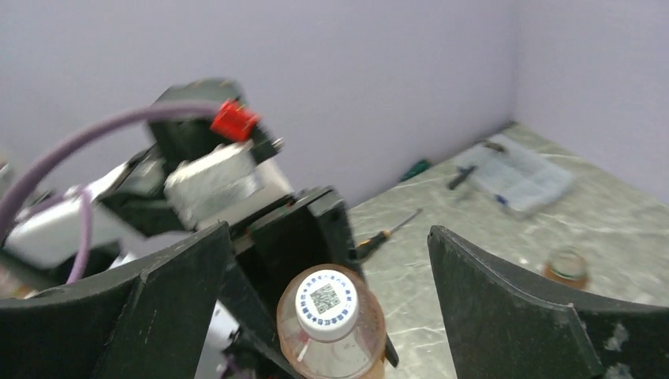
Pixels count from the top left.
what is distance of pixel column 97, row 184 to the camera
(in millimeters)
Answer:
336 mm
Let me check the distance from pixel column 605, row 165 to pixel column 97, row 184. (in millimeters)
Answer:
864 mm
Next: depth of pixel column 605, row 165 minus depth of pixel column 114, row 225. (in millimeters)
Answer:
374 mm
Give the depth of pixel column 64, row 337 relative to the camera. (in millimeters)
Answer:
62 mm
